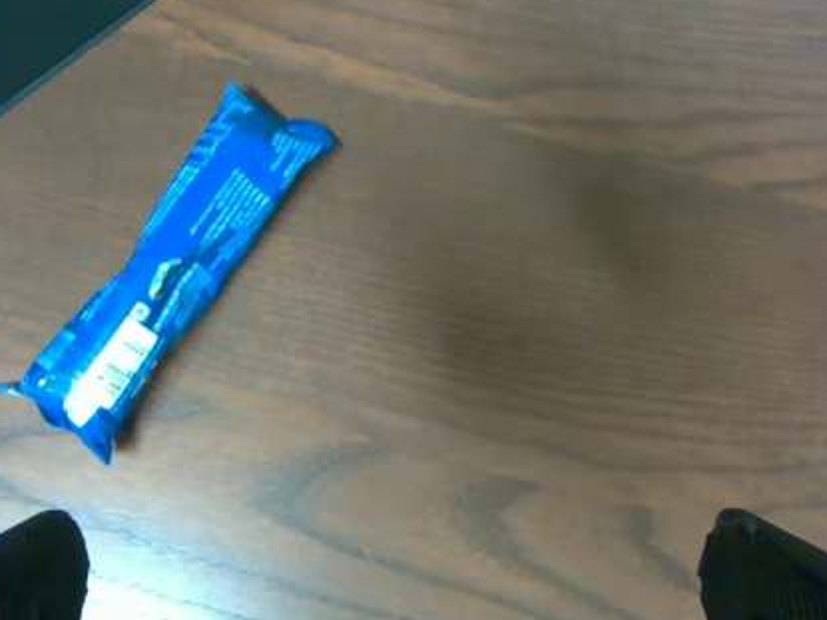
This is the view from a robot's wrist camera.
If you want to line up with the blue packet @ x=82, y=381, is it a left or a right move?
left
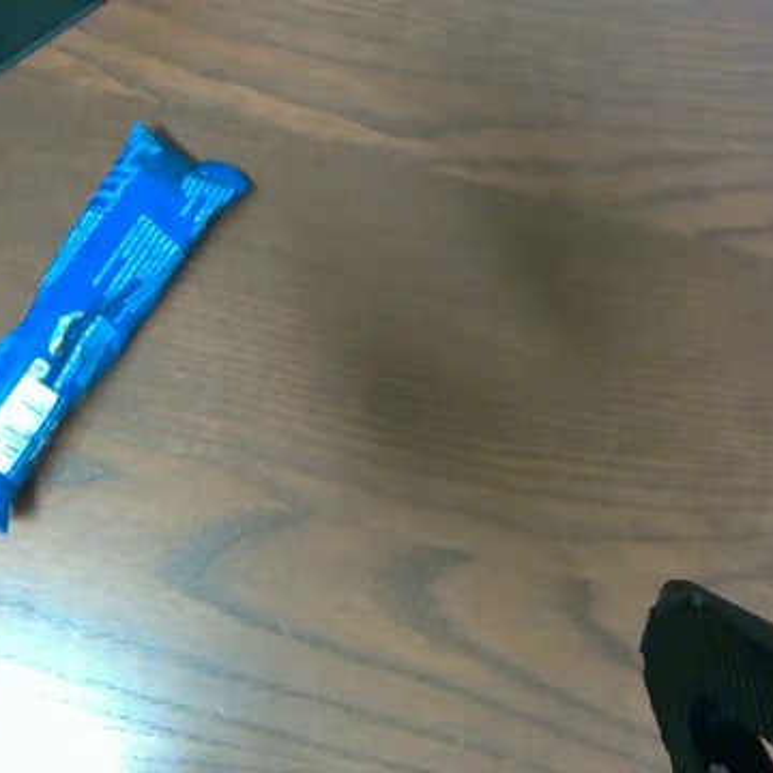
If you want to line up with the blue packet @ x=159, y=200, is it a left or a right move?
left
